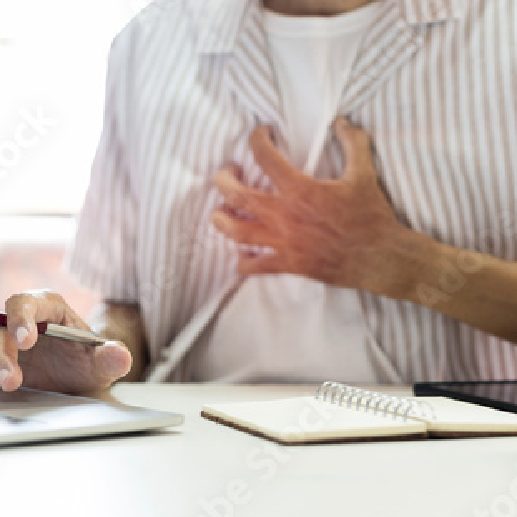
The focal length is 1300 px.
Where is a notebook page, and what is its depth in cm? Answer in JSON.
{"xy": [311, 421], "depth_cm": 79.7}
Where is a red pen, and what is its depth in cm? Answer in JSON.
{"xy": [40, 326], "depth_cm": 89.3}
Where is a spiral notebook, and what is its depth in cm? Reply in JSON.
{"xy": [368, 416], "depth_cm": 81.3}
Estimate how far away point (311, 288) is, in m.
1.23
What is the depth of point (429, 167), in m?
1.20
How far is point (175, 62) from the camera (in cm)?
132.8
